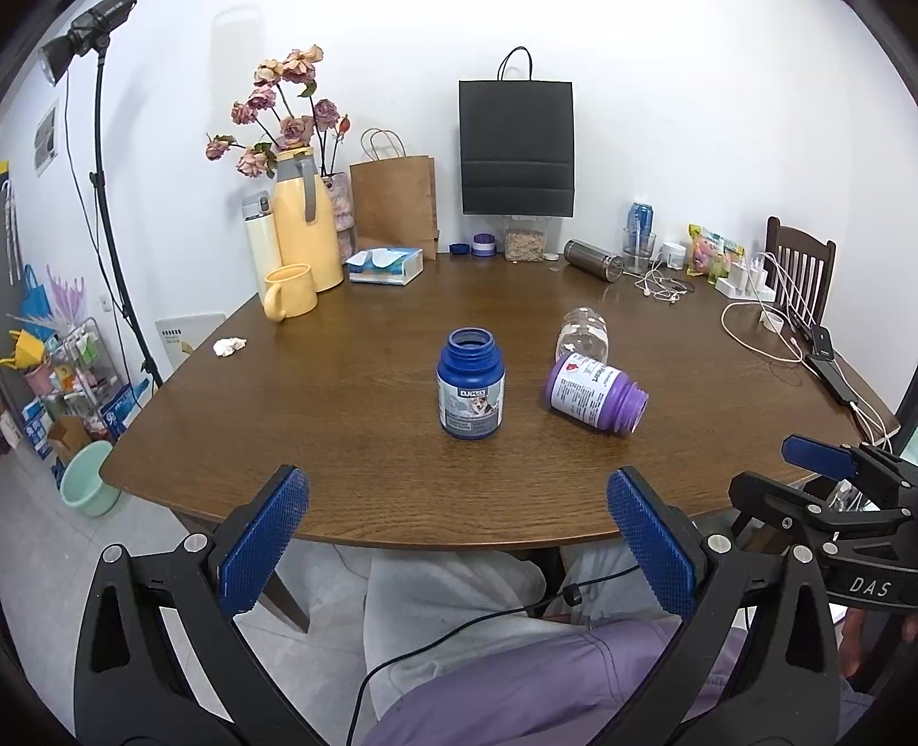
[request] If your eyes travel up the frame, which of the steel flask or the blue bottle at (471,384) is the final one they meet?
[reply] the steel flask
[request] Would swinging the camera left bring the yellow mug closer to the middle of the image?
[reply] yes
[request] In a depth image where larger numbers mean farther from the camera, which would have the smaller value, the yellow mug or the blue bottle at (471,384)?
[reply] the blue bottle
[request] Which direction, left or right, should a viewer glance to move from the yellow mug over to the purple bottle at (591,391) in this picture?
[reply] right
